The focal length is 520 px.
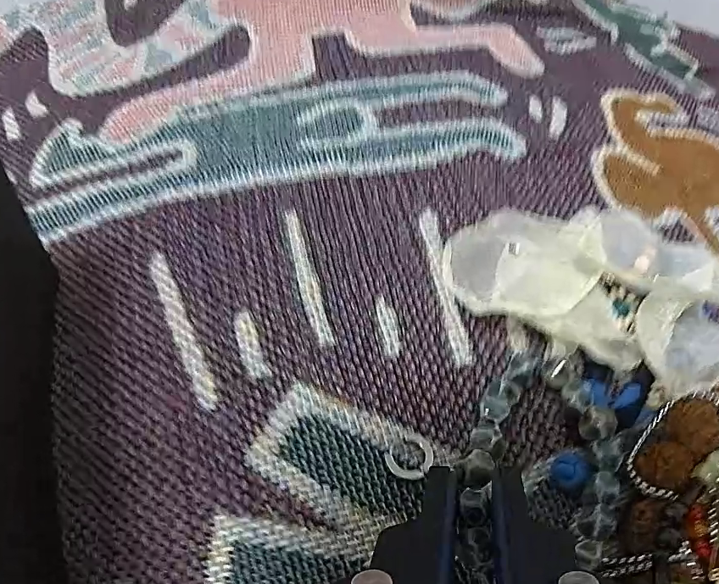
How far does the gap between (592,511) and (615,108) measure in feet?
0.733

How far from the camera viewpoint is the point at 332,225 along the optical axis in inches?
7.20

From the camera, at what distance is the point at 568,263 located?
6.10 inches

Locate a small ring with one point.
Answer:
(409, 458)

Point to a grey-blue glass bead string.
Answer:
(498, 407)

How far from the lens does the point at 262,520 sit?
0.125 metres

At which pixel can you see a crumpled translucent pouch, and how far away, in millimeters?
[551,275], 153 millimeters

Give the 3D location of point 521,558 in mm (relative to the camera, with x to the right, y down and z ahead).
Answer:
(27, 46, 79)

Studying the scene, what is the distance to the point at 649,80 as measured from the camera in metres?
0.280

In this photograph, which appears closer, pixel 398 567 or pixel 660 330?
pixel 398 567

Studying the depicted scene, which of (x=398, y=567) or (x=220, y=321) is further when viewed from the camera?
(x=220, y=321)

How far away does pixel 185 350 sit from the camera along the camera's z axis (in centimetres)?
15.1

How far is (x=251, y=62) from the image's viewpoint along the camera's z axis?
24.1cm

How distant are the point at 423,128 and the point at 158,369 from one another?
146mm

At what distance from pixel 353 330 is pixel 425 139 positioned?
9.9 cm

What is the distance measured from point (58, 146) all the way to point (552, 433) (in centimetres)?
23.2

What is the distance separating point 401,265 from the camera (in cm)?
17.5

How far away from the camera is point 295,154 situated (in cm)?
20.2

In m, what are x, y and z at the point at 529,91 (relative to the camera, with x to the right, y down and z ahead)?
(0.084, -0.107, 0.249)

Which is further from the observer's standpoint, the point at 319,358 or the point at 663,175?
the point at 663,175
